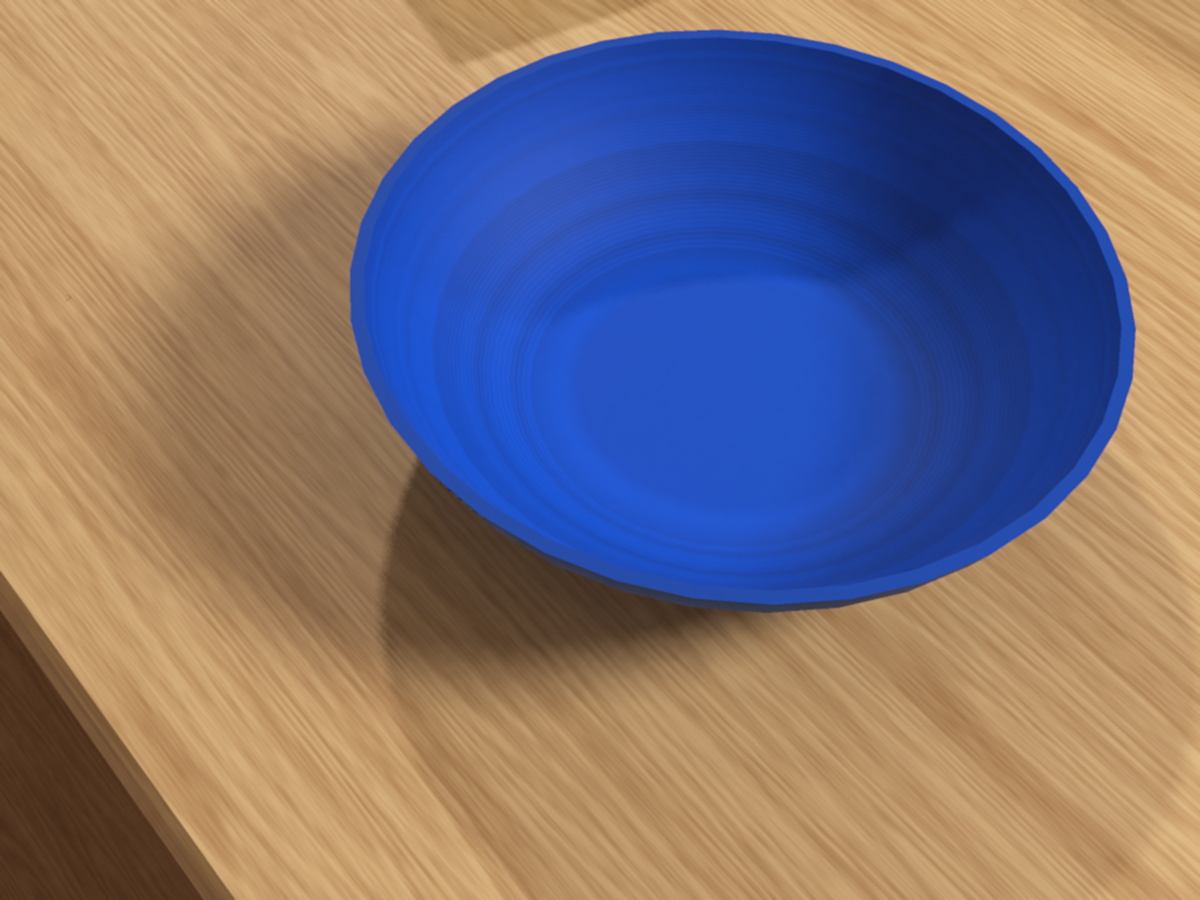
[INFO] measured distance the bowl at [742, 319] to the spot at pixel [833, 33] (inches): 4.7
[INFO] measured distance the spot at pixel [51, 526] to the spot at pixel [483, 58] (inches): 7.2
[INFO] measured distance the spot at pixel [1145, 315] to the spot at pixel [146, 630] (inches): 9.7
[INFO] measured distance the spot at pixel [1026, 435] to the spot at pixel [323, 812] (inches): 6.5
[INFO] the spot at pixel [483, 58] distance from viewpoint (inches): 17.9
